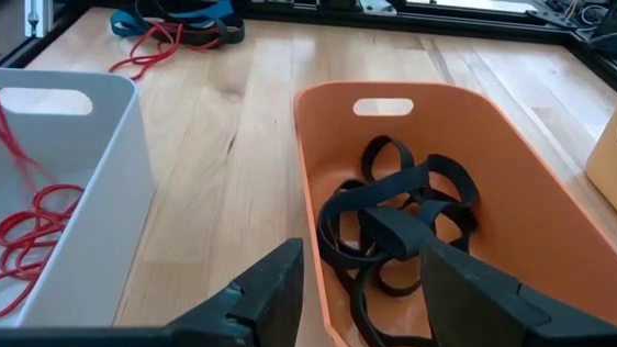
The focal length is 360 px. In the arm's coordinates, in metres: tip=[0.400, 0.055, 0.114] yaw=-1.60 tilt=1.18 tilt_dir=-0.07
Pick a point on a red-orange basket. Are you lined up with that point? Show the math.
Red-orange basket: pixel (543, 209)
Spot straight below the gripper: (339, 326)
Gap right in the picture ≈ 0.125 m
Gap up in the picture ≈ 0.080 m
Picture right, in the arm's axes = (cos(yaw), sin(yaw)) = (cos(-1.60), sin(-1.60)) = (-0.029, -1.000)
Picture up, in the arm's axes = (-sin(yaw), cos(yaw)) = (1.000, -0.029)
Move = gap right × picture right + gap up × picture up = 0.125 × (-0.029, -1.000) + 0.080 × (1.000, -0.029) = (0.076, -0.127) m
Target = tip + move = (0.400, 0.055) + (0.076, -0.127) = (0.476, -0.072) m
Length of the move = √(0.076² + (-0.127)²) = 0.148 m
Lined up (within 0.02 m)? 0.148 ≥ 0.02, so no
